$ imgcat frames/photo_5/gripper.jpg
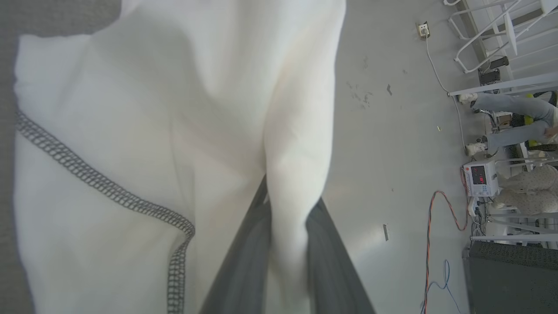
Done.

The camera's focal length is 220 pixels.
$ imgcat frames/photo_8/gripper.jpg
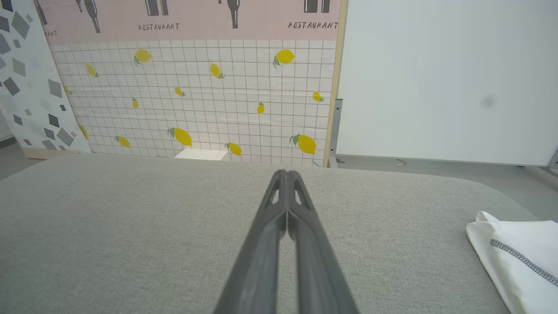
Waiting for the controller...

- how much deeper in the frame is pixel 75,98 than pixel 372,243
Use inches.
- 29.3in
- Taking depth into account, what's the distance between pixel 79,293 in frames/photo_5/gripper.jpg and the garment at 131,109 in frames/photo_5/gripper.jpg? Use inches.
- 4.1in
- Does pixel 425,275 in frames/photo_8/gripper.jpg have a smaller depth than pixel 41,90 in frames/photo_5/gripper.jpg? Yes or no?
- No
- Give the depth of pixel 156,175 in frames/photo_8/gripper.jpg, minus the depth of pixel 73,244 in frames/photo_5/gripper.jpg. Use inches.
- 12.2in
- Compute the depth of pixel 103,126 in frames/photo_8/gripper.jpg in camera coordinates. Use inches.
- 42.1in
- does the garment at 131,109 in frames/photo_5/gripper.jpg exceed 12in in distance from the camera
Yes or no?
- No
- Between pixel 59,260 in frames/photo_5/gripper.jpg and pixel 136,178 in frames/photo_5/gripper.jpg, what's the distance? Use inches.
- 2.2in
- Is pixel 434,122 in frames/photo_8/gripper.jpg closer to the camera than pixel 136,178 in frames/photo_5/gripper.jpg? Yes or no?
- No
